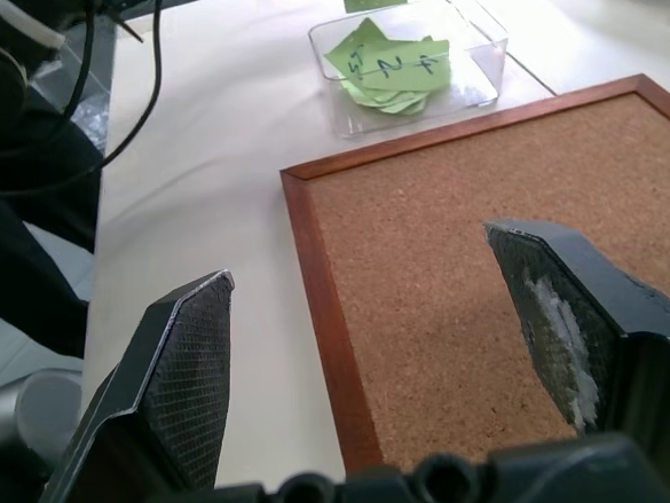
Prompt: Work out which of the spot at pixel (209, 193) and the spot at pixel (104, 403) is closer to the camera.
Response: The spot at pixel (104, 403).

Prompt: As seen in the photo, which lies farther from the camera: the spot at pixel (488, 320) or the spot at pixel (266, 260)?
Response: The spot at pixel (266, 260).

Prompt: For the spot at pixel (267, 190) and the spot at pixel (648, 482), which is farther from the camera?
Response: The spot at pixel (267, 190).

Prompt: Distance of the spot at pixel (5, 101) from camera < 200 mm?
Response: No.

